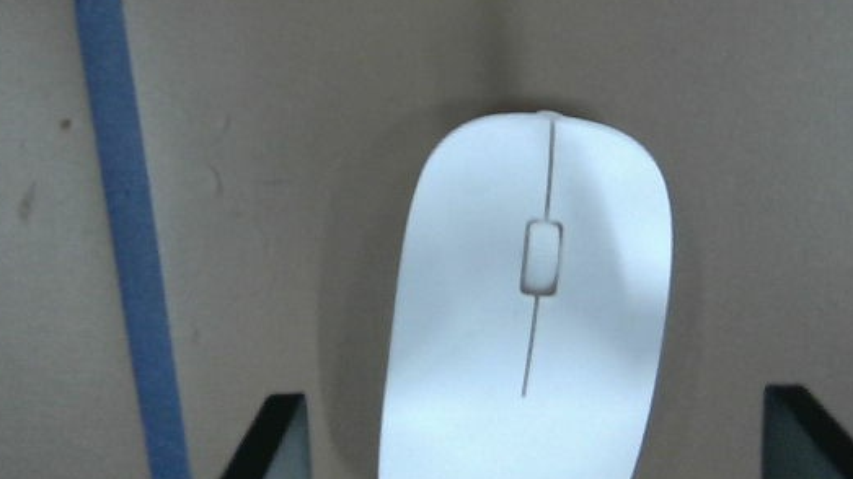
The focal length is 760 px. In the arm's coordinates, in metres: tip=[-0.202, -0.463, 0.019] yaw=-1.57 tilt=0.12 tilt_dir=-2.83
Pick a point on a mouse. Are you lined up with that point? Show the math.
Mouse: at (529, 313)
Where the gripper would land: (527, 392)
Offset right in the image ≈ 0.000 m
Offset up in the image ≈ 0.019 m
Image right, in the arm's axes = (cos(yaw), sin(yaw)) = (cos(-1.57), sin(-1.57)) = (0.001, -1.000)
Image up, in the arm's axes = (-sin(yaw), cos(yaw)) = (1.000, 0.001)
Move = offset right × image right + offset up × image up = 0.000 × (0.001, -1.000) + 0.019 × (1.000, 0.001) = (0.019, 0.000) m
Target = tip + move = (-0.202, -0.463) + (0.019, 0.000) = (-0.183, -0.463) m
Distance to move = √(0.019² + 0.000²) = 0.019 m
Lined up (within 0.02 m)? 0.019 < 0.02, so yes
